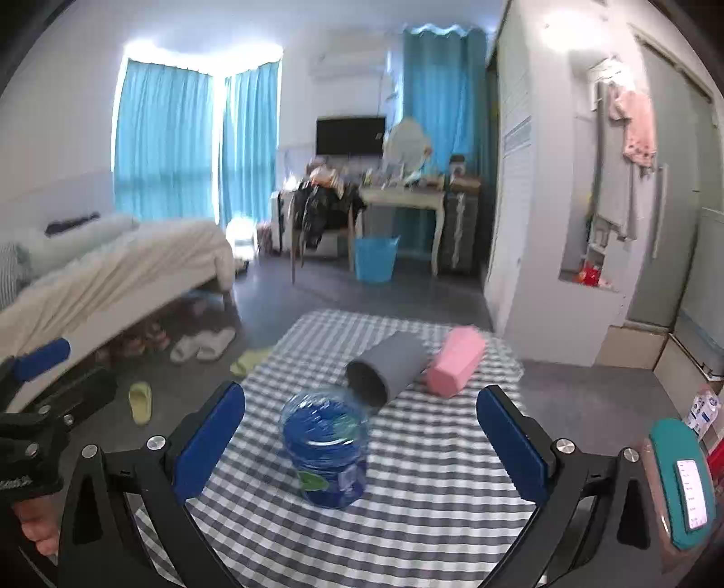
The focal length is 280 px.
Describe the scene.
A gripper with blue pads reaches over a table with a black and white checked cloth, which holds a clear blue container, a grey cup and a pink faceted object. Behind it is a bedroom with a bed on the left, blue curtains, and a desk with a dark screen above it. Slippers lie on the floor beside the bed.
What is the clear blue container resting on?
The clear blue container is on the checked tablecloth.
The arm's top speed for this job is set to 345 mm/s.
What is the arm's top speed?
The arm's top speed is 345 mm/s.
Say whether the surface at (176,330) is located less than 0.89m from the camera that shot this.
no
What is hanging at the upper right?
Clothes, including a pink garment
